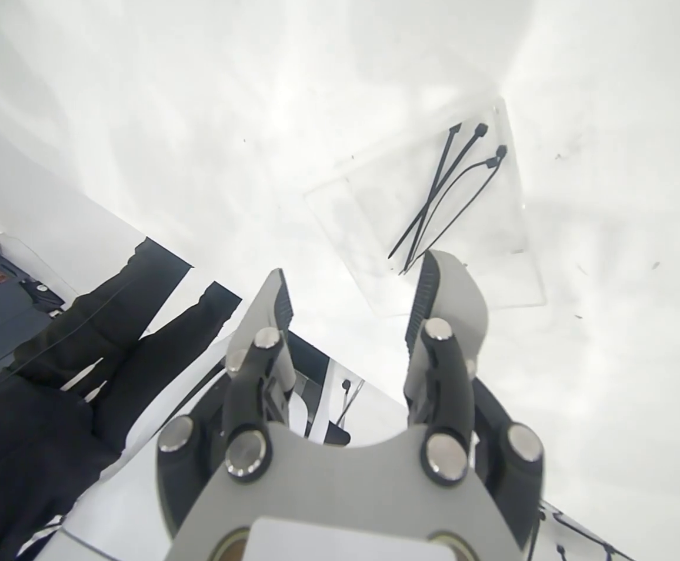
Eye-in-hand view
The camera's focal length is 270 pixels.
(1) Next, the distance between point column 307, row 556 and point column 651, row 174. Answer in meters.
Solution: 0.170 m
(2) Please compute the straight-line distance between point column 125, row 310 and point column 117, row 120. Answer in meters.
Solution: 0.607 m
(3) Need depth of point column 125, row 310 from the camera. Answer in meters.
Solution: 0.661 m
